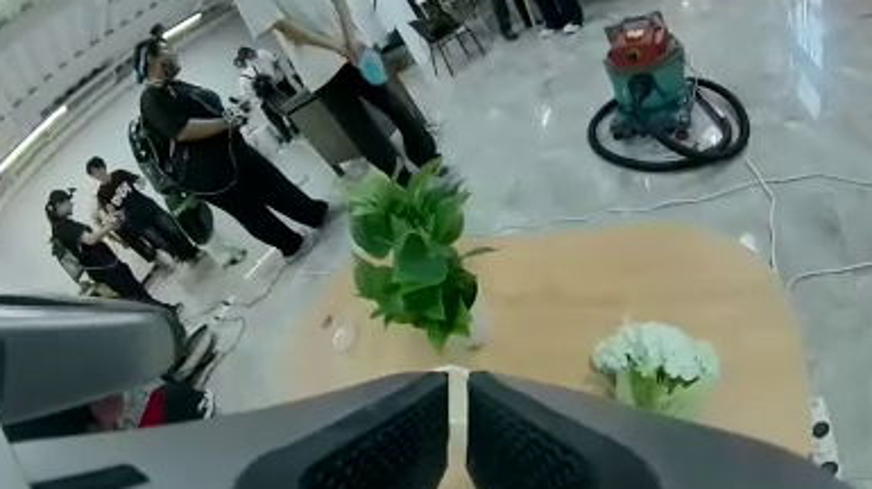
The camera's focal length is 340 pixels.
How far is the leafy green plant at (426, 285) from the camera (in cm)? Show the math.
Physical size ≈ 20.3 cm
Opposite edges: (407, 187), (438, 347)
Apparent size = √((438 − 407)² + (347 − 187)²) = 163 px
Distance from the camera = focal length × physical size / apparent size = 340 × 20.3 / 163 = 42.3 cm
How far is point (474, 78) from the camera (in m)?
2.94
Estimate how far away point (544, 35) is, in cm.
290.4
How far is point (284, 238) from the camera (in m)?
2.08
